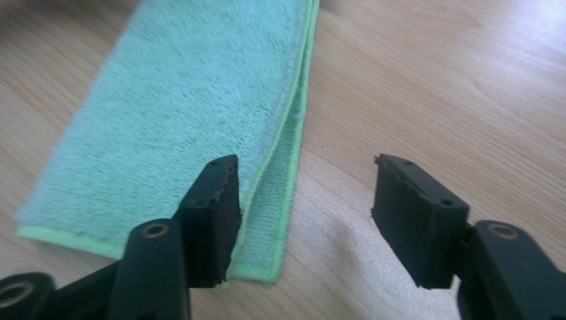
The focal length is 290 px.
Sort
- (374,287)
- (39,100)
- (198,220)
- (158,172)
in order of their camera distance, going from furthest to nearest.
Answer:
(39,100), (158,172), (374,287), (198,220)

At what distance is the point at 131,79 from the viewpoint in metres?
0.182

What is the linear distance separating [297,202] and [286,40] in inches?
4.25

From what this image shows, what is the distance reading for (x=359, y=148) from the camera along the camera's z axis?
6.19 inches

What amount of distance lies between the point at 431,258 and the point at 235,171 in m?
0.060

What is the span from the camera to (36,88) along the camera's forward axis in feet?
0.597

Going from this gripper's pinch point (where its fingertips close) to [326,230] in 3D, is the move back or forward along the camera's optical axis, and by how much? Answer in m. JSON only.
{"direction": "forward", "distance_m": 0.027}

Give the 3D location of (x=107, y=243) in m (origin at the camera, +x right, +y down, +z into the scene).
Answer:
(-0.080, 0.038, 0.131)

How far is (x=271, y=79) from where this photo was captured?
176 millimetres

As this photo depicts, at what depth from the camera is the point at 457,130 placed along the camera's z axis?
0.161m

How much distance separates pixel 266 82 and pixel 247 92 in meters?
0.013

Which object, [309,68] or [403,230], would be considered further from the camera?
[309,68]

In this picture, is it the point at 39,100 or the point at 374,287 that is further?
the point at 39,100

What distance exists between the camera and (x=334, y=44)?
19.1 centimetres

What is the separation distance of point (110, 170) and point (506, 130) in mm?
218

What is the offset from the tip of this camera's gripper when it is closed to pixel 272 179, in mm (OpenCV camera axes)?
(-14, 1, 39)

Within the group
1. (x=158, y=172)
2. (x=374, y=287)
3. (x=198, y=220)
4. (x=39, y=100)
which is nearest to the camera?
(x=198, y=220)

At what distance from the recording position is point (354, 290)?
0.127 metres

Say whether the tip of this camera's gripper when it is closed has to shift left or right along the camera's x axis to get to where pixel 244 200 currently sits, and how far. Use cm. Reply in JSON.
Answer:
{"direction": "left", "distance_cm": 2.7}

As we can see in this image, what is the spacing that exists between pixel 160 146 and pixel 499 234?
0.152 meters

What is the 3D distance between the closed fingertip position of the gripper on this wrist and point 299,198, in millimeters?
36

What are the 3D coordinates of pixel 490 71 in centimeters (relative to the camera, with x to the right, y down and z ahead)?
(12.9, -5.6, 17.8)

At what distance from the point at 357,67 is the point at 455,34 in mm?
74

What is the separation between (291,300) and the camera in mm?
126

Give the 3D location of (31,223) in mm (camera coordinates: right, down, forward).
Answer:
(-125, 31, 143)

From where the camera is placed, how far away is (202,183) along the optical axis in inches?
3.17

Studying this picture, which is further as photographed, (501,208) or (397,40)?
(397,40)
